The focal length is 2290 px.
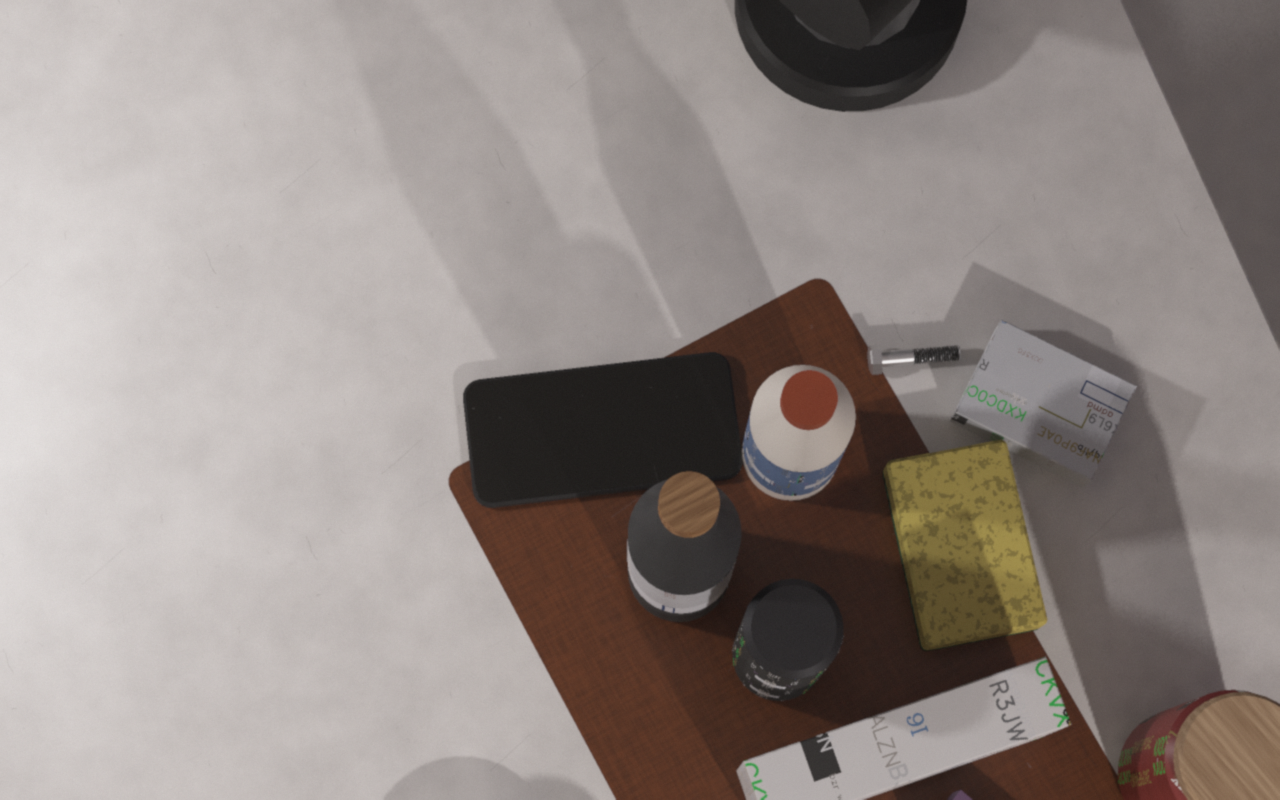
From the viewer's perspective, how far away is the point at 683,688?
132.6 centimetres

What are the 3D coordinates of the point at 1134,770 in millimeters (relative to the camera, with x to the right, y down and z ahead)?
(274, 205, 1267)

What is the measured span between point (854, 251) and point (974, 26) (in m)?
0.164

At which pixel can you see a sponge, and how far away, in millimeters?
(964, 545), 1318 millimeters

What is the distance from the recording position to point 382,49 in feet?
4.632

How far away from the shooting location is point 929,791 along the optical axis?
1.314 meters

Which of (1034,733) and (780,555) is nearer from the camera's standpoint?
(1034,733)

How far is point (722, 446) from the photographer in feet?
4.427

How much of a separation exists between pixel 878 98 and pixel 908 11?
0.058m

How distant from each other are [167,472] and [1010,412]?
49.7 centimetres

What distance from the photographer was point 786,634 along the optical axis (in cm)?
119.9

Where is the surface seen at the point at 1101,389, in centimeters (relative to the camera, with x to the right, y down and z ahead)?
(27.0, -0.6, 134.0)

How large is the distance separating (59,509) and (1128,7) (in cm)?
144.3

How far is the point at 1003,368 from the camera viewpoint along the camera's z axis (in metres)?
1.343

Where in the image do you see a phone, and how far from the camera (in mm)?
(600, 429), 1351 mm

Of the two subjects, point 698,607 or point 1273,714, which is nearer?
point 1273,714

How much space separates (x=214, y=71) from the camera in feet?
4.620

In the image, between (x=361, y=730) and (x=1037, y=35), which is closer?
(x=361, y=730)

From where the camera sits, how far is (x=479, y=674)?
52.27 inches
